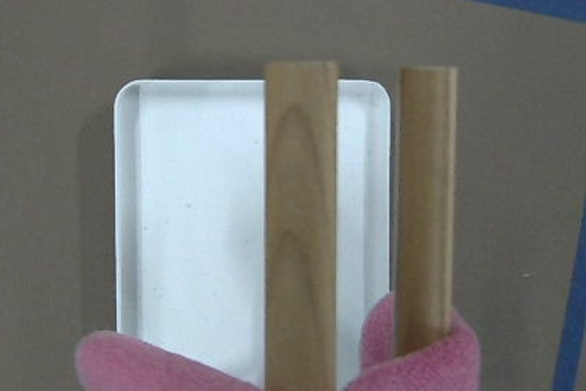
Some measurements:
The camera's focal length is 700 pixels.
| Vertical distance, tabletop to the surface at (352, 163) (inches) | 0 |
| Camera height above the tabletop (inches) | 11 |
